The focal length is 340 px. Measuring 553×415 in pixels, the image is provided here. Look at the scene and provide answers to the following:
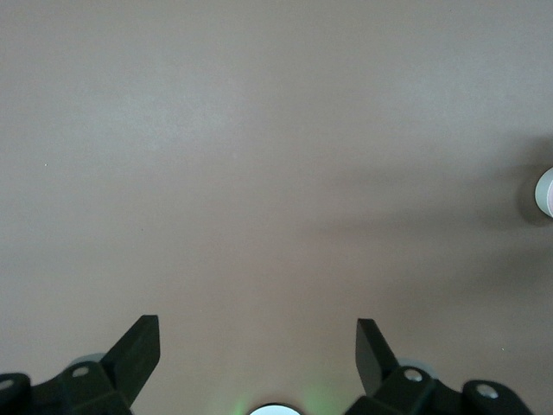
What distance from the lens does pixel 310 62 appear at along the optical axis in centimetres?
57.7

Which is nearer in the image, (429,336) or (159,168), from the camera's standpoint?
(159,168)

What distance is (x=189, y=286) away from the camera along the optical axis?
2.140 feet

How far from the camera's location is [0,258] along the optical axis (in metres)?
0.642

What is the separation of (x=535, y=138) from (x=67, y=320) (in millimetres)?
955

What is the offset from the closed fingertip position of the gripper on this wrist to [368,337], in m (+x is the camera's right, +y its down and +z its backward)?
(0.045, -0.013, 0.033)

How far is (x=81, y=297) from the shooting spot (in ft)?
2.155

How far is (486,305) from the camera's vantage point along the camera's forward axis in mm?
658

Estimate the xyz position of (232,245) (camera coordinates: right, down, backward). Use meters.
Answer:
(-0.088, 0.064, -0.636)

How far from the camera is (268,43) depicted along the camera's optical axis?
22.51 inches

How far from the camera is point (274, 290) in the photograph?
654mm

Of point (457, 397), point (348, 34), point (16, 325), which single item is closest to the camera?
point (457, 397)

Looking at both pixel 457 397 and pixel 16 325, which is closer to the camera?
pixel 457 397

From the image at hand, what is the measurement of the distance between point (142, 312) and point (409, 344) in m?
0.540

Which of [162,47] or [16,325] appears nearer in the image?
[162,47]

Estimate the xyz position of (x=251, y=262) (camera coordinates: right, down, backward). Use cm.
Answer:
(-5.2, 9.8, -64.3)

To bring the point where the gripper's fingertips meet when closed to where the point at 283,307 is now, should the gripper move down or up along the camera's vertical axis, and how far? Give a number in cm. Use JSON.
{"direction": "down", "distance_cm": 12.7}

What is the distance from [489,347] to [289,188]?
52.2 centimetres

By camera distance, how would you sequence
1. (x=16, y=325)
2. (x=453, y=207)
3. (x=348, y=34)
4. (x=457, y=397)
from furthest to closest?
(x=16, y=325) → (x=453, y=207) → (x=348, y=34) → (x=457, y=397)

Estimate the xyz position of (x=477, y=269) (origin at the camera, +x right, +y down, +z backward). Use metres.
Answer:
(0.384, 0.113, -0.645)

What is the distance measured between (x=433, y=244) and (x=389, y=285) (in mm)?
115

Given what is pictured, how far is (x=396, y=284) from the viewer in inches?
25.60

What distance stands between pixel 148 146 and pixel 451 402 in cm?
60.6

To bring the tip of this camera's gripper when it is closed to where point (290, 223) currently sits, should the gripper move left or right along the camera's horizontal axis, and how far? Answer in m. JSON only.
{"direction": "right", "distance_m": 0.032}

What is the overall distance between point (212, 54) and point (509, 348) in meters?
0.806

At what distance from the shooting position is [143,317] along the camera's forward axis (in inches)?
5.91

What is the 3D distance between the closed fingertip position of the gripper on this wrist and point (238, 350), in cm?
56.3
